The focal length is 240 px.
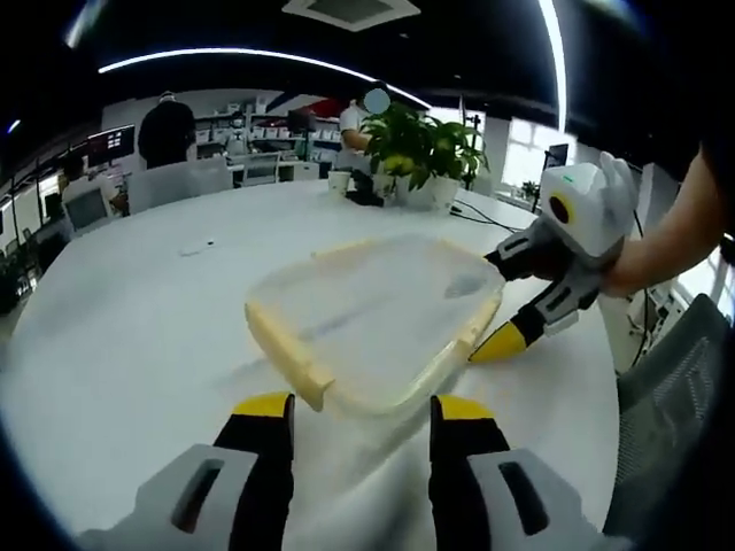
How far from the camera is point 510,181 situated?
14.715 feet

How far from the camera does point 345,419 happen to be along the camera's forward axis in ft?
0.44

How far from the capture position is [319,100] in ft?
15.21

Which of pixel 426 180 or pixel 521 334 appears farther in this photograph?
pixel 426 180

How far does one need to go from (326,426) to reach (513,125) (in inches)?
253.64

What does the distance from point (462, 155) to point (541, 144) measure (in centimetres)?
560.4

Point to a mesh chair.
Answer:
(677, 378)

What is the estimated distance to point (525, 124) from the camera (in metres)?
3.76

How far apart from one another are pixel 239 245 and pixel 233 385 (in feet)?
0.86

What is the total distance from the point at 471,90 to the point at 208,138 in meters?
5.70

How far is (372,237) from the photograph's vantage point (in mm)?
423

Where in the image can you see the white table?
(115, 344)

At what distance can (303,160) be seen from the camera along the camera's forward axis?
3.79 metres

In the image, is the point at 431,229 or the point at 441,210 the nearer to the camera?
the point at 431,229

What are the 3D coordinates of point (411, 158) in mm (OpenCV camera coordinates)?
(125, -329, 571)

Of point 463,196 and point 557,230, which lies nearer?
point 557,230

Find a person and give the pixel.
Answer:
(167, 126)

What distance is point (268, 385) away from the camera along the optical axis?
0.491 ft

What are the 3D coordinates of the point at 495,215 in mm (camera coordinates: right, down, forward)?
(530, -278, 852)

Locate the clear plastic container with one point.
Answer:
[373, 315]

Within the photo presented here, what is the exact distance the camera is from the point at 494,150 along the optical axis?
4.50 m
